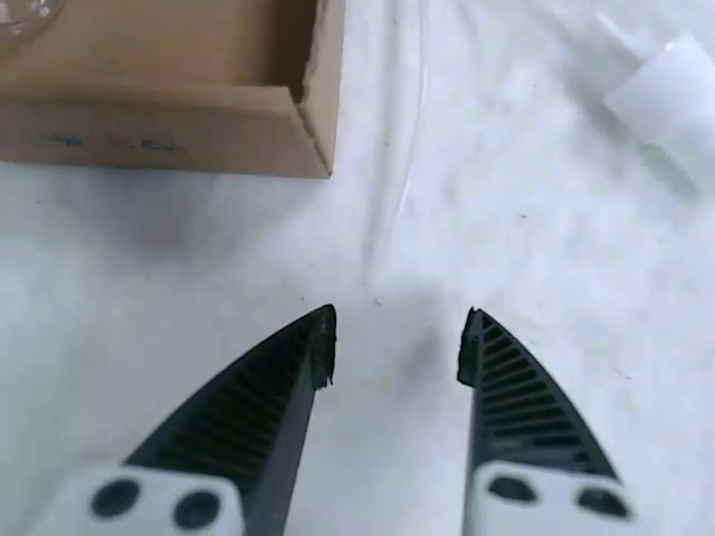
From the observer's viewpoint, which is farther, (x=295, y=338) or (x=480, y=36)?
(x=480, y=36)

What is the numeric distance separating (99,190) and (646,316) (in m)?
0.190

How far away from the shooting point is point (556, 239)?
0.554 feet

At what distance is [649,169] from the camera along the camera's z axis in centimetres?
17.0

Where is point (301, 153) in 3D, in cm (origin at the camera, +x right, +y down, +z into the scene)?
(-2.0, -3.3, 14.6)

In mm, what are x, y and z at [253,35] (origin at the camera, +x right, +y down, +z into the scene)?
(-41, -82, 178)

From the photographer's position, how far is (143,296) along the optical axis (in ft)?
0.567

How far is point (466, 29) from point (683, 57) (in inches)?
2.74

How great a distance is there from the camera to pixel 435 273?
170 mm

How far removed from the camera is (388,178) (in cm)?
17.4

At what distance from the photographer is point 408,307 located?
16.9 centimetres

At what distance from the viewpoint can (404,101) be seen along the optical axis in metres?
0.176

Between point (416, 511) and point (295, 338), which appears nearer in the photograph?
point (295, 338)

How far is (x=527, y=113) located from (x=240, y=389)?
0.438ft

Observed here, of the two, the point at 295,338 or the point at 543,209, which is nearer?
the point at 295,338

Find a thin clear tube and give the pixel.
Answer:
(410, 158)

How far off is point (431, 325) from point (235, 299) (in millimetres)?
67

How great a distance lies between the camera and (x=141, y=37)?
0.590 feet
